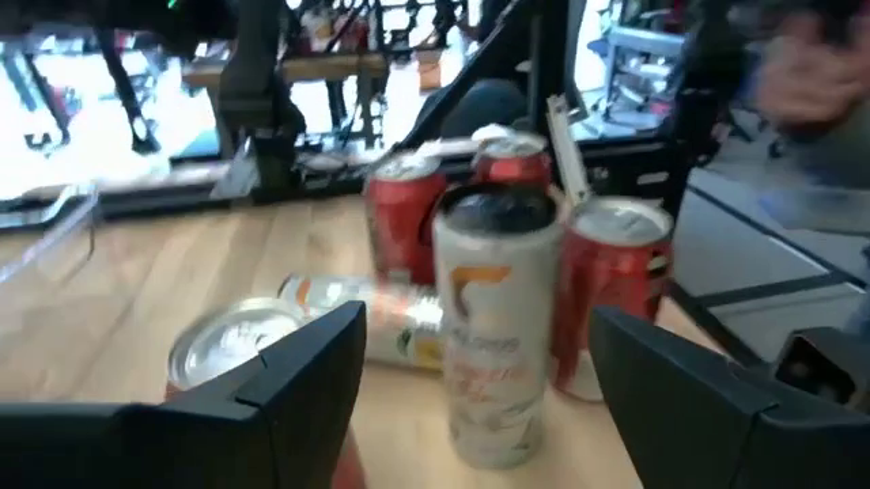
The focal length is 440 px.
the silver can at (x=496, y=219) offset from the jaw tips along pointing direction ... 86 mm
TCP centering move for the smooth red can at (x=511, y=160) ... Right 45 mm, up 2 mm
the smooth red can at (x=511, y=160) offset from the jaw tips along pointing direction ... 249 mm
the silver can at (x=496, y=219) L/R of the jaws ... Right
